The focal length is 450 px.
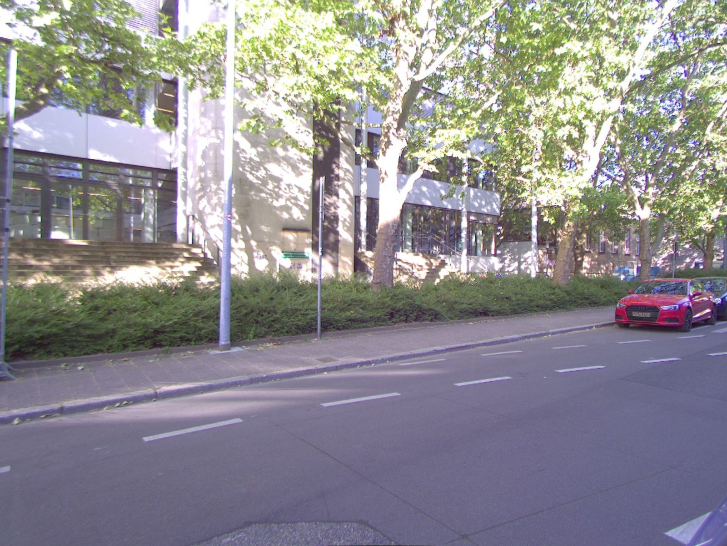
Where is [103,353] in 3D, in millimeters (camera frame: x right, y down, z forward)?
(-4001, 1196, 7130)

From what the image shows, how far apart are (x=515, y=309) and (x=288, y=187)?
974 cm

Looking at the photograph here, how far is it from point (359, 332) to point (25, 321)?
19.3ft

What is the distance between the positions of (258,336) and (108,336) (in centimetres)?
245

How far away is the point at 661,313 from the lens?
11.7 meters

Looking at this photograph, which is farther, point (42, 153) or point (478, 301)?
point (42, 153)

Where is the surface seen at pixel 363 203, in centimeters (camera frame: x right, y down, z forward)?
(0, -317, 2143)

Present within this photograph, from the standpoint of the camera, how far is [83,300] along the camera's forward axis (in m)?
8.00

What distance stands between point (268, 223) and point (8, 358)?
37.5 feet

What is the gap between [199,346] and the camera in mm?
8008

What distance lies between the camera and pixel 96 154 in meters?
18.2

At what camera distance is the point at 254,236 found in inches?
674

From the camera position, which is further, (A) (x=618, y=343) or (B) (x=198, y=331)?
(A) (x=618, y=343)

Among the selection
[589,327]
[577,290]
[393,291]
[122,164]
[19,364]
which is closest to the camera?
[19,364]

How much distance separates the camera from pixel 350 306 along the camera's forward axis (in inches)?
409

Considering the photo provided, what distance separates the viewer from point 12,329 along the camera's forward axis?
658 cm

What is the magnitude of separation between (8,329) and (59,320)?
69cm

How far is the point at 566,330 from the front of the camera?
11785 millimetres

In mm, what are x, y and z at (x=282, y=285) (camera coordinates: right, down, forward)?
(-1910, 290, 10722)

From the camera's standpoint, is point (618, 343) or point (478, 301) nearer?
point (618, 343)

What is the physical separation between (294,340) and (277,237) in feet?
30.5

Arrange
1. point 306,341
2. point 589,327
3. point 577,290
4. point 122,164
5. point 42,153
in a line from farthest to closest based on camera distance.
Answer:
1. point 122,164
2. point 42,153
3. point 577,290
4. point 589,327
5. point 306,341

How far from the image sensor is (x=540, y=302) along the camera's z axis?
48.8 feet
